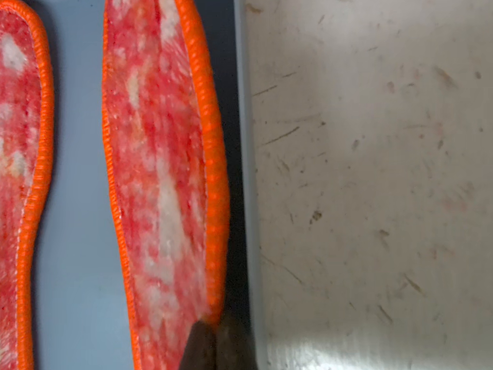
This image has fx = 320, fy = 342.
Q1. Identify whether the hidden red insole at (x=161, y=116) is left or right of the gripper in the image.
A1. Should be left.

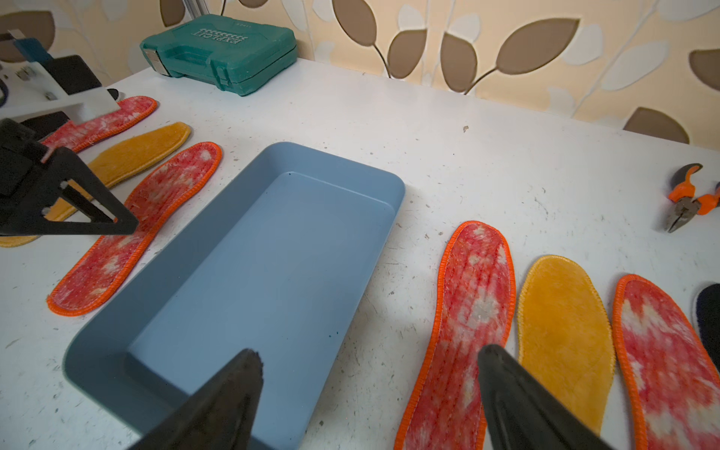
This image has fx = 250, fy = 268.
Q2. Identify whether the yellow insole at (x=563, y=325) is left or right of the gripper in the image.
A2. Should be right.

